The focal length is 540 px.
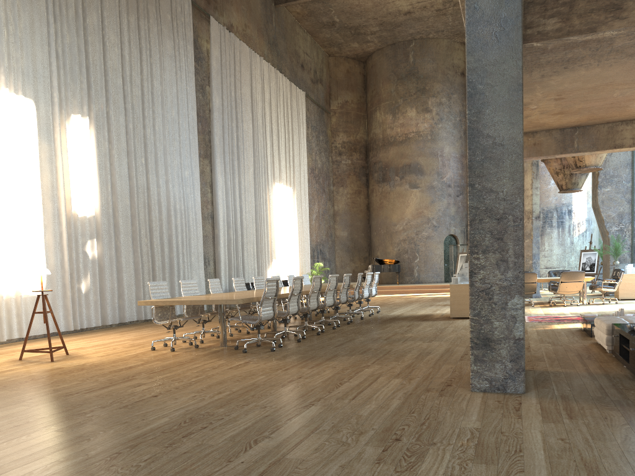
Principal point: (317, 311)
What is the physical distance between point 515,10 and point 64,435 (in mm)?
4747

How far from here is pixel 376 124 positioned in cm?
2657

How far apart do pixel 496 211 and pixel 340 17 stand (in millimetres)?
21304

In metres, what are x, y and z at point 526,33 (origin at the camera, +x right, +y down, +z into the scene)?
(1.97, -2.63, 5.15)

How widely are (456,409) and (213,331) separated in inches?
222

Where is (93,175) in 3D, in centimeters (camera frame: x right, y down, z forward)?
(-476, -290, 1156)

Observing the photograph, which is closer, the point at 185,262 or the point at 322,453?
the point at 322,453

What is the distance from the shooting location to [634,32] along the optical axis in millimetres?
6621

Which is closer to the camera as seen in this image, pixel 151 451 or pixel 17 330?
pixel 151 451

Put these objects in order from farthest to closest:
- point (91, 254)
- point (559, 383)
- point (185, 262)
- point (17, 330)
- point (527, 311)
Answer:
point (185, 262) → point (527, 311) → point (91, 254) → point (17, 330) → point (559, 383)

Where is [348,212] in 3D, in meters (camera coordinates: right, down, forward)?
(1.58, -5.00, 27.41)

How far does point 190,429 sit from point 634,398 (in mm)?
3434

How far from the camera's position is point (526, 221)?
56.9 ft

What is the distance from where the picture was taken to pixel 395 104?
25.6 meters

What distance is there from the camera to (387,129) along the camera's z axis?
85.3 feet

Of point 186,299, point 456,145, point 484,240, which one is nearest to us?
point 484,240

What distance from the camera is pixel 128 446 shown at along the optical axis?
11.6 ft

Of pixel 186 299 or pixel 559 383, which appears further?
pixel 186 299

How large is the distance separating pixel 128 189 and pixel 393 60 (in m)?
17.6

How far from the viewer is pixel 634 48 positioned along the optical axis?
281 inches

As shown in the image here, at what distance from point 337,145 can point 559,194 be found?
34.8 feet

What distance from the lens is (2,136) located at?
950 centimetres

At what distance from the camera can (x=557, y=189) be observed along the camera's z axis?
23574mm
